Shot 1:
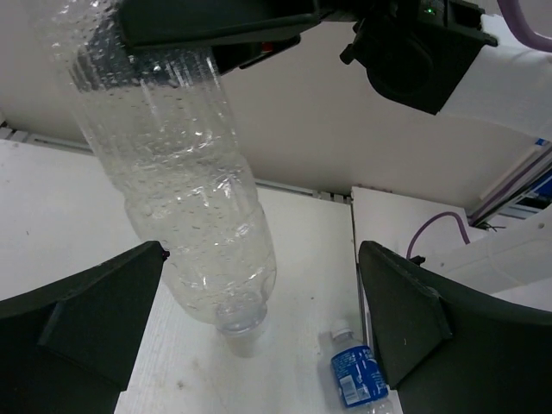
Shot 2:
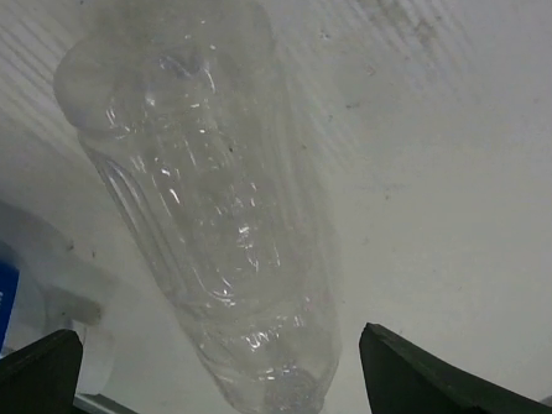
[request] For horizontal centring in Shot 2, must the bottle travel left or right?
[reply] Right.
